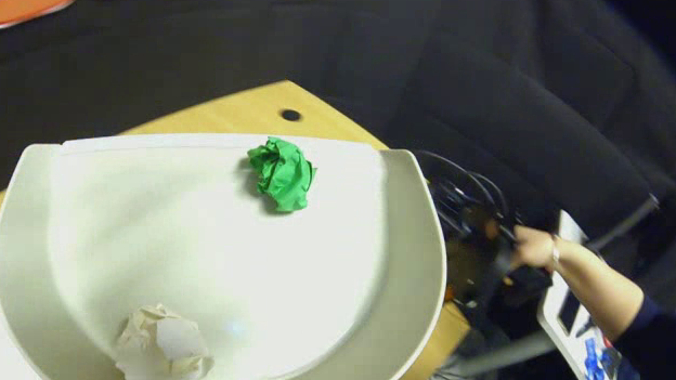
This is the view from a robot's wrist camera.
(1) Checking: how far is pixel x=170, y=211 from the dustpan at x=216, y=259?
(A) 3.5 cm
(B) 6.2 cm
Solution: (A)
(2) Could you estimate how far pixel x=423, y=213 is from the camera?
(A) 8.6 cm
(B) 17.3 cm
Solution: (B)
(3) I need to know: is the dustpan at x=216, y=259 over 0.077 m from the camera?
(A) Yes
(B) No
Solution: (A)
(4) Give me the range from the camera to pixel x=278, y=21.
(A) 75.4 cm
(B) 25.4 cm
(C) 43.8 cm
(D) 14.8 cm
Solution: (C)
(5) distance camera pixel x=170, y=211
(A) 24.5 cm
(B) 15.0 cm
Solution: (B)
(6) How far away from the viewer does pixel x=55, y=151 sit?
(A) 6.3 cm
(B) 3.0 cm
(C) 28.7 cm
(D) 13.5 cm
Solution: (D)
